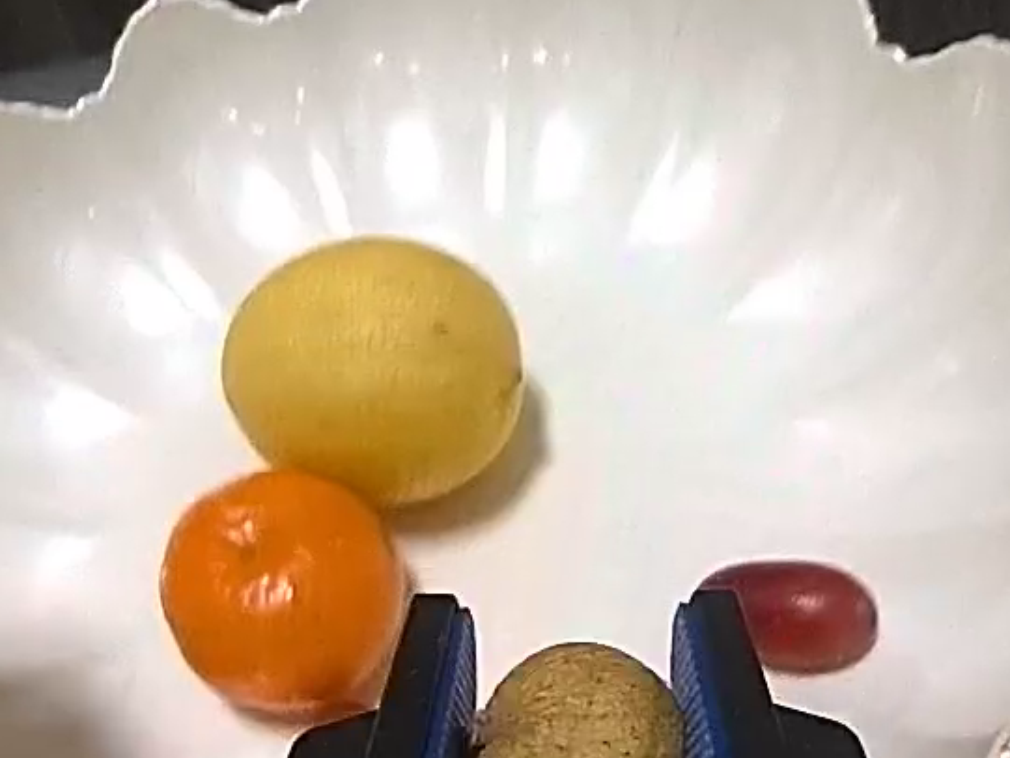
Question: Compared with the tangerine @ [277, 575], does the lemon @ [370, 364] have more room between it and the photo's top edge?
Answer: no

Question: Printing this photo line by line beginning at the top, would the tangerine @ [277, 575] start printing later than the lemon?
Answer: yes

